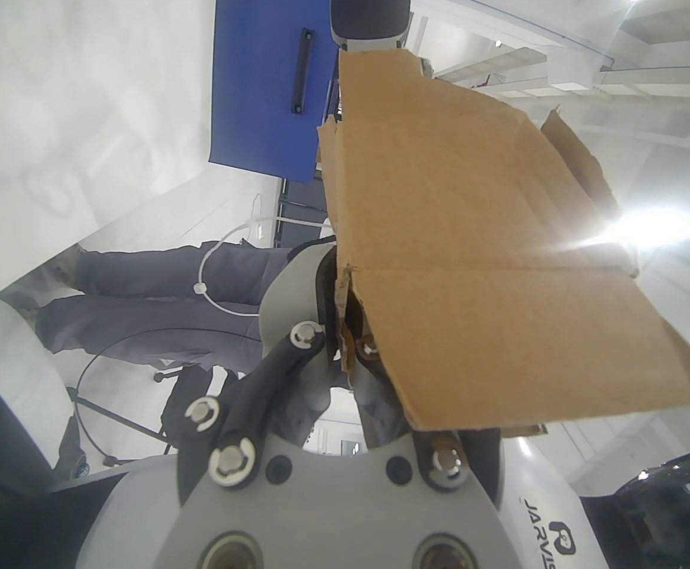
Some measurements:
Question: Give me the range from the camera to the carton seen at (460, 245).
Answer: about 9.0 cm

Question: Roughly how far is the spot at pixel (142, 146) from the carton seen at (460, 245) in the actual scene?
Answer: about 39.0 cm

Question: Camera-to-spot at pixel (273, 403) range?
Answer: about 7.9 cm

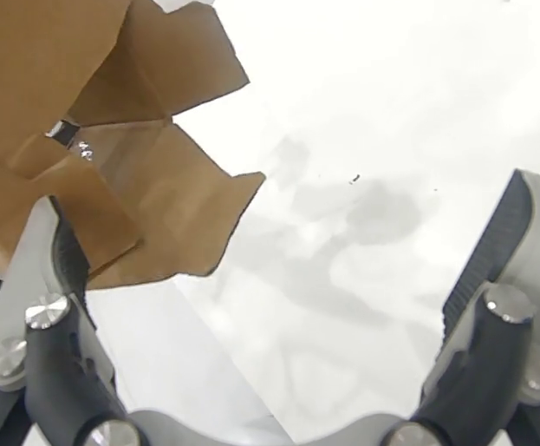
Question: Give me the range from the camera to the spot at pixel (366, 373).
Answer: about 32.5 cm

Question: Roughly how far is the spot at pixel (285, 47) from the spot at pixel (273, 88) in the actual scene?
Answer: about 6.5 cm

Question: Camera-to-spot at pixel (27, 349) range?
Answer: about 8.2 cm

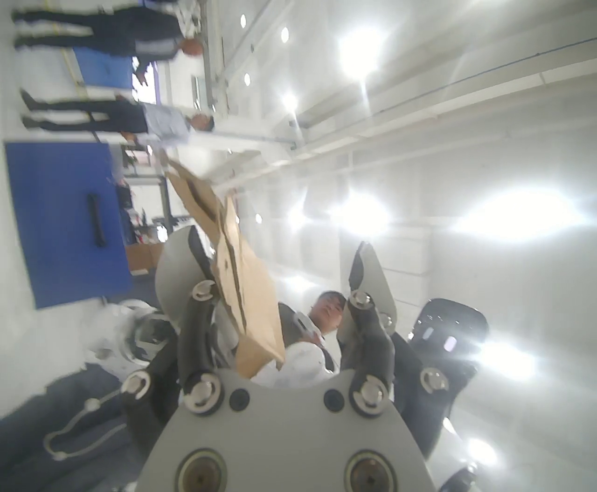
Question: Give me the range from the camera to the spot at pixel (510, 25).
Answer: about 220.1 cm

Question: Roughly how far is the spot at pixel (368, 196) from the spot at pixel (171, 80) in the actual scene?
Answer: about 542.4 cm

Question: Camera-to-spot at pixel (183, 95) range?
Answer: about 509.9 cm

